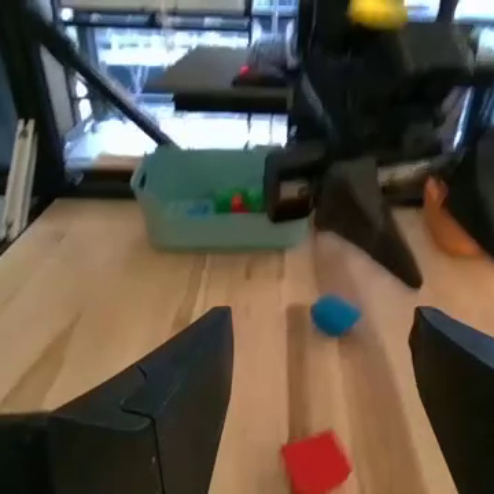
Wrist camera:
If the items were numbered upward starting from the bottom of the picture, which of the blue block located at (335, 314) or the boxy red block located at (317, 461) gets the smaller number?
Answer: The boxy red block.
If the goal is to get the blue block located at (335, 314) farther from the photo's vertical midline, should I tap its left or right side?
Answer: Left.
If the photo is revealed on screen with an upward wipe, which of the boxy red block located at (317, 461) or the blue block located at (335, 314) shows up first?
Answer: The boxy red block.
